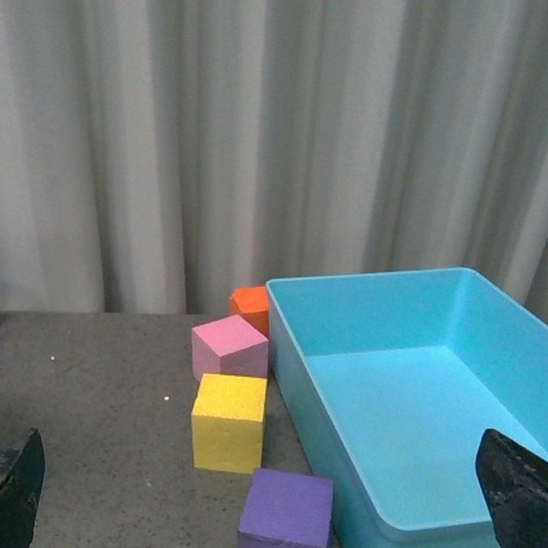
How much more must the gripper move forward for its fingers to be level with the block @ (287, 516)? 16.3 cm forward.
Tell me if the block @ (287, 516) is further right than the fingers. yes
